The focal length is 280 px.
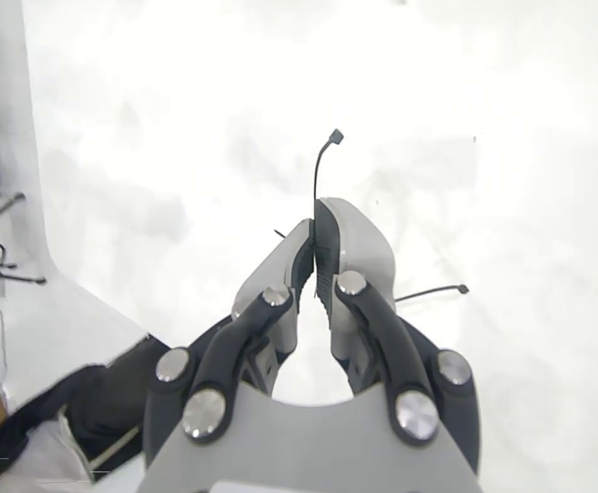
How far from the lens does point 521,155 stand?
6.36 inches

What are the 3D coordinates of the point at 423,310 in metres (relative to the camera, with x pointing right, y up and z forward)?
(0.099, -0.048, 0.221)

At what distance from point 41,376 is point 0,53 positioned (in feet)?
8.466

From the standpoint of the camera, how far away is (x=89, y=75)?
1.125 feet

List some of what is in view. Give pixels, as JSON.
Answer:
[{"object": "thin black zip tie", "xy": [316, 179]}]

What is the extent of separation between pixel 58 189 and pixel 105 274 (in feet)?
0.496

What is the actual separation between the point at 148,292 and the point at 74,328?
2.449 meters

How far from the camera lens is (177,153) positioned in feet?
1.002

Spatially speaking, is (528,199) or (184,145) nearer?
(528,199)

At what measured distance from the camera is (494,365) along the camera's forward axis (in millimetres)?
207

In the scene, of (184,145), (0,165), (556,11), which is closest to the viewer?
(556,11)

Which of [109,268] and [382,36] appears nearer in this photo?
[382,36]

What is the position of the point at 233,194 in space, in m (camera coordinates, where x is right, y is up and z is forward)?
(-0.065, 0.054, 0.283)

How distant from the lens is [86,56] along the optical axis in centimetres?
33.6

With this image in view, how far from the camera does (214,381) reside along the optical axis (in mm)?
70

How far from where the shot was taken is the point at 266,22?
0.217m

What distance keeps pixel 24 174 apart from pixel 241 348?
2776 millimetres

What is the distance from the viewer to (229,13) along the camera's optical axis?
23.1cm
